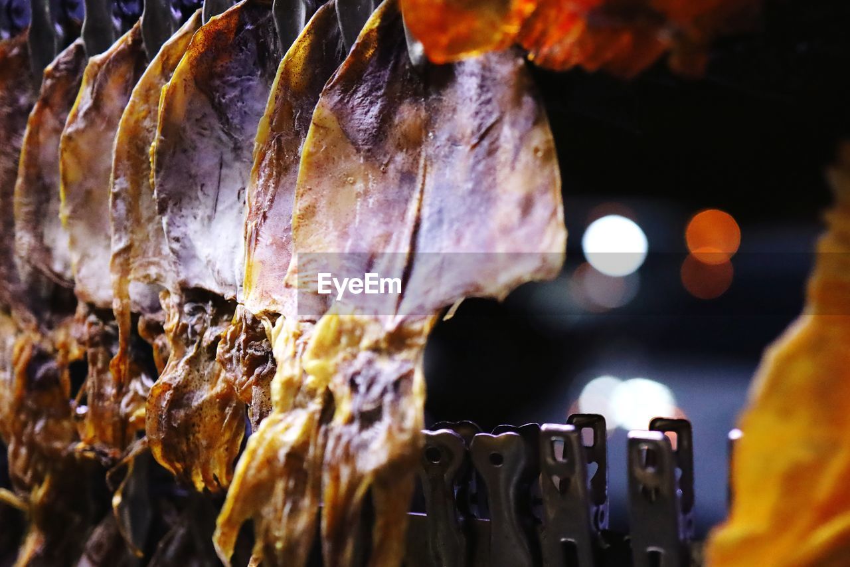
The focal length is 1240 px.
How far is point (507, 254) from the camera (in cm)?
37.8
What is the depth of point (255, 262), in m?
0.431
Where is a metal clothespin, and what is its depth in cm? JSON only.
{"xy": [507, 494], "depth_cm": 40.0}
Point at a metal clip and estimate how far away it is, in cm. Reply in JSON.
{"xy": [682, 466], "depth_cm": 38.1}
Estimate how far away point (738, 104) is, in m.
0.362
